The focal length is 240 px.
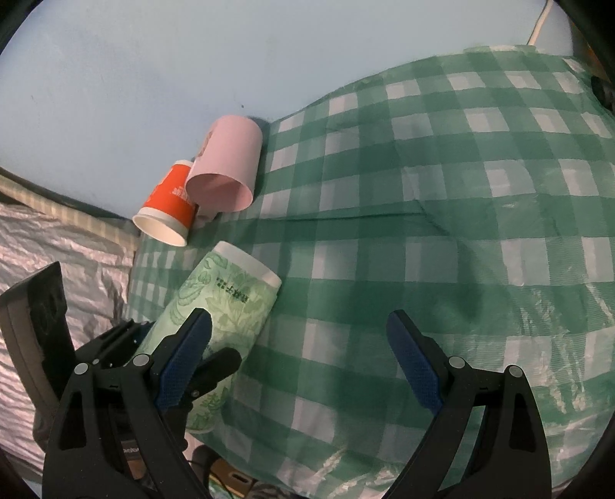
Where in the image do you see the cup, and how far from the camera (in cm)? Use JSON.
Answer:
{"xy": [227, 303], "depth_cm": 14.5}

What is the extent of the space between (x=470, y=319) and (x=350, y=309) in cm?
8.0

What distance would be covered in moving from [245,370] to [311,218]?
14.5 centimetres

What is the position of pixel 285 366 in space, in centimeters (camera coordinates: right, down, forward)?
(-1.0, 9.1, 16.7)

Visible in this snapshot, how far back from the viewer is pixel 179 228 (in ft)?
0.927

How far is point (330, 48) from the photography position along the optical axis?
17.8 centimetres

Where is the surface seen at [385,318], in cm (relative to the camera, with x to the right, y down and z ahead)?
(5.5, 4.3, 13.7)

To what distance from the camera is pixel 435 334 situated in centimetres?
11.6

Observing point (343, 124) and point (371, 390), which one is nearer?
point (371, 390)

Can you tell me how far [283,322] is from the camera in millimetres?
180

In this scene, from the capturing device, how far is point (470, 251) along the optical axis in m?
0.117

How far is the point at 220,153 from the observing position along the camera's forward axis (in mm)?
209

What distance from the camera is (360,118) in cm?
20.2

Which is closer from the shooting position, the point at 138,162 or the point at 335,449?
the point at 335,449

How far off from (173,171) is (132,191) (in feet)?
0.818

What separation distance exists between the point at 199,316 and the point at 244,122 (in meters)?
0.221

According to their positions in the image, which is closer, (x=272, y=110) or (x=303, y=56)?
(x=303, y=56)

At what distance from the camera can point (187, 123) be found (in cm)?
27.8
